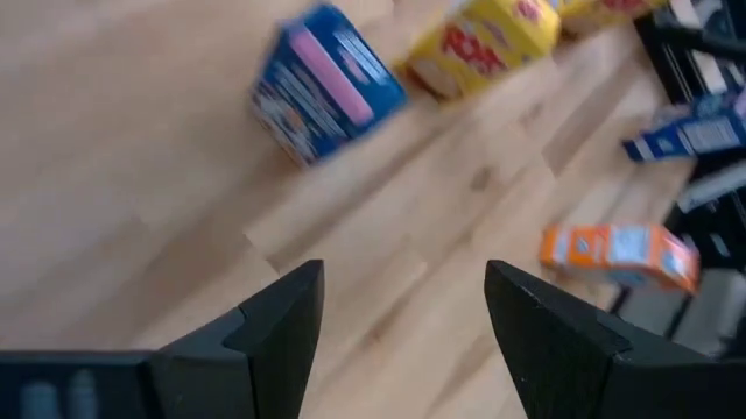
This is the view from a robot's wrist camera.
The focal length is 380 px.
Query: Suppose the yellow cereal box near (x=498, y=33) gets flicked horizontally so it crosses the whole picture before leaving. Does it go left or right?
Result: left
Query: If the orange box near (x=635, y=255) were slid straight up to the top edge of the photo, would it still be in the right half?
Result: yes
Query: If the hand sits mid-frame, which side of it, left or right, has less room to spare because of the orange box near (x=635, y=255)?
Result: right
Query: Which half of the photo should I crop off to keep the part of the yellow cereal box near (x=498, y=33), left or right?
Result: left
